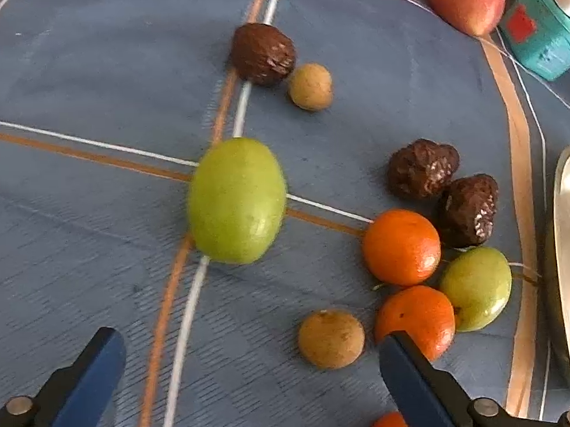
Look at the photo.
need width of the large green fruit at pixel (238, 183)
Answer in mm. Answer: Something like 38 mm.
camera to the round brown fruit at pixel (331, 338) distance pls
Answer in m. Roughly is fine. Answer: 0.13 m from the camera.
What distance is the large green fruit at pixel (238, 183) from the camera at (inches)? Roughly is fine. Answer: It's 5 in away.
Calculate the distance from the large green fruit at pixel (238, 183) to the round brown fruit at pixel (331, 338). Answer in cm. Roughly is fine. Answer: Estimated: 7 cm.
